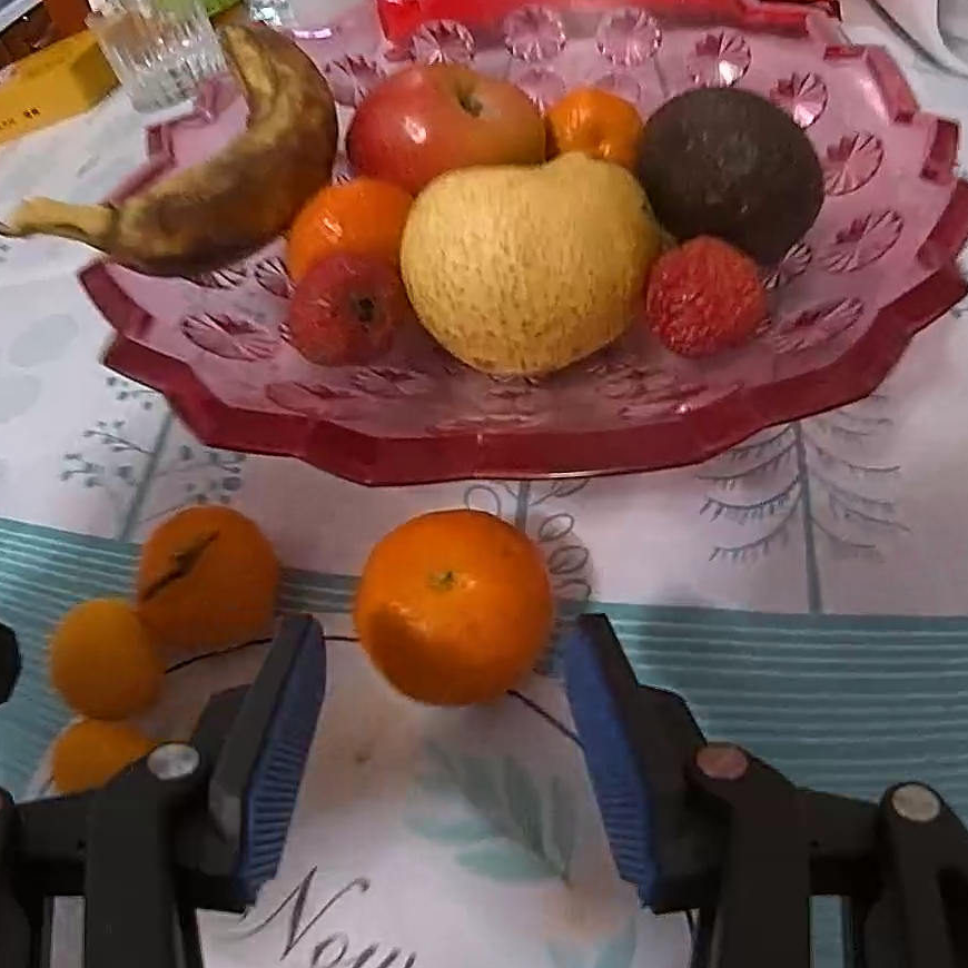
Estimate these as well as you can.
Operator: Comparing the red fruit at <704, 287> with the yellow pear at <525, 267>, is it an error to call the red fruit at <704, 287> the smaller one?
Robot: no
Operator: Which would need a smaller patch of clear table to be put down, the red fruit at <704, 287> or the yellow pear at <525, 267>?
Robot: the red fruit
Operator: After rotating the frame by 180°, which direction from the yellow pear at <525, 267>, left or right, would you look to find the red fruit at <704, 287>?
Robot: left
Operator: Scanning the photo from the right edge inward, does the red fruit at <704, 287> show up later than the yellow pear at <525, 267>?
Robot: no
